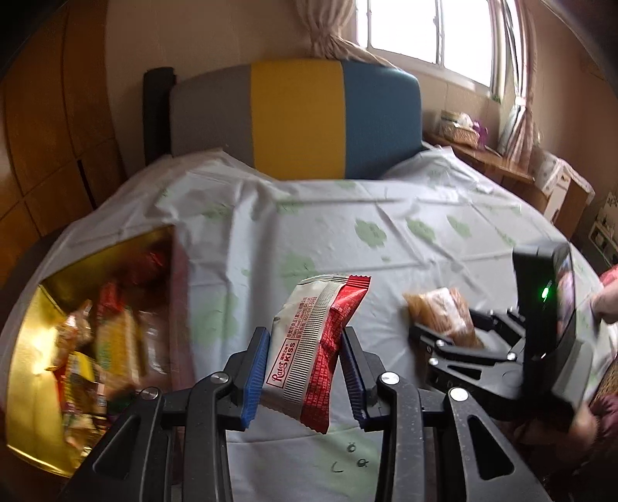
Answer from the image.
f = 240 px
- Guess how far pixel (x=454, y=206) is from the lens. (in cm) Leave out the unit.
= 41.7
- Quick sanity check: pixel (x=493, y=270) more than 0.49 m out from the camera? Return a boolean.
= False
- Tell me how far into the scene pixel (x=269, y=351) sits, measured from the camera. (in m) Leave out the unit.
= 0.107
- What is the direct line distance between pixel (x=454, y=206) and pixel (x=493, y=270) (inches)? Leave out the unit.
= 7.8
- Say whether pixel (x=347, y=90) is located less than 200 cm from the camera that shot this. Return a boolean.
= True
